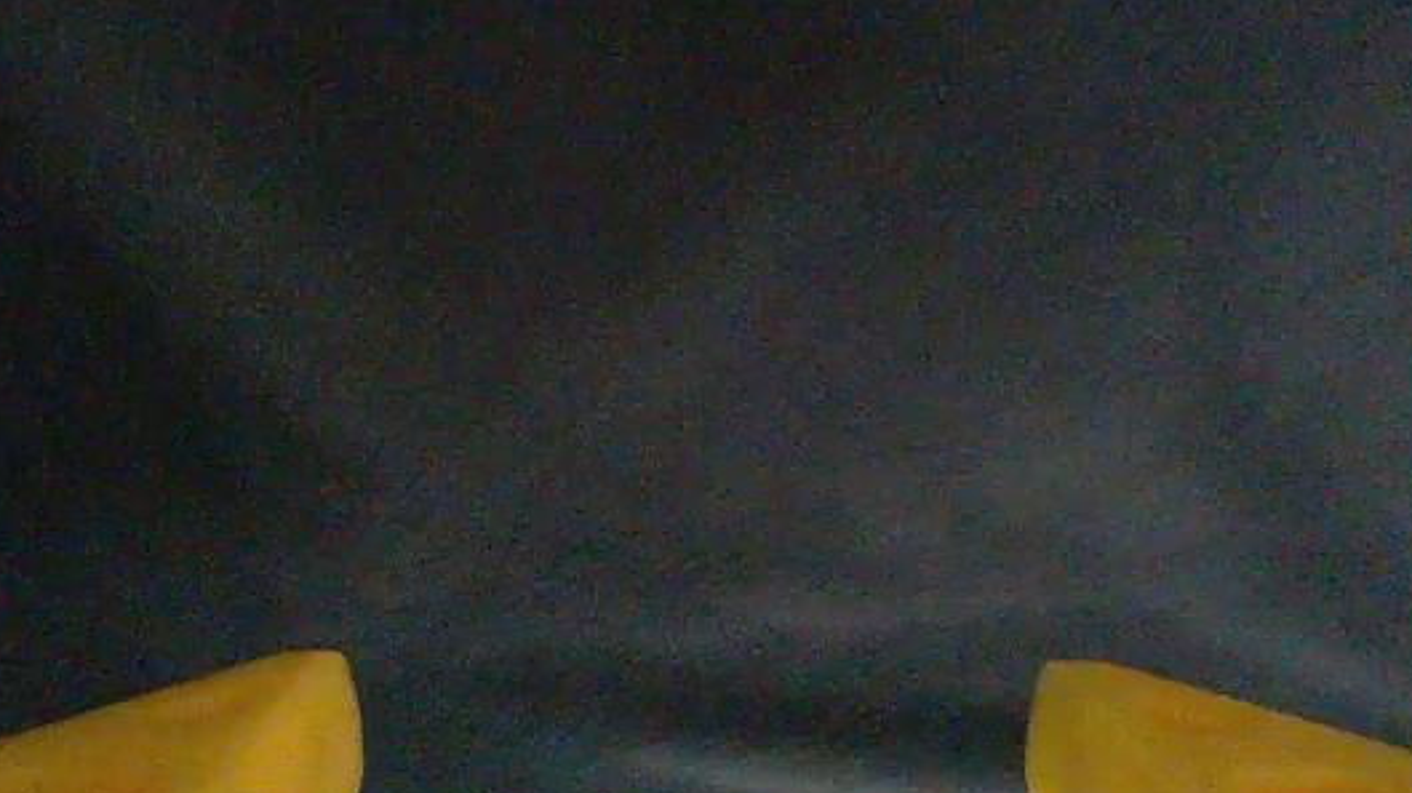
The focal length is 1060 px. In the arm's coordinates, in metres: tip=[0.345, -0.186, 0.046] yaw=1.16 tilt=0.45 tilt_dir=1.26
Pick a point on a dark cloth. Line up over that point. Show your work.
Dark cloth: pixel (684, 265)
Going straight down, the gripper lands at: (561, 509)
Error right in the image ≈ 0.016 m
Error up in the image ≈ 0.028 m
Image right, in the arm's axes = (cos(yaw), sin(yaw)) = (cos(1.16), sin(1.16)) = (0.399, 0.917)
Image up, in the arm's axes = (-sin(yaw), cos(yaw)) = (-0.917, 0.399)
Move = error right * image right + error up * image up = 0.016 * (0.399, 0.917) + 0.028 * (-0.917, 0.399) = (-0.019, 0.026) m
New position = tip + move = (0.345, -0.186) + (-0.019, 0.026) = (0.326, -0.160) m
Distance to move = sqrt((-0.019)^2 + 0.026^2) = 0.032 m
Lined up before the move (within 0.02 m)? 0.032 >= 0.02, so no
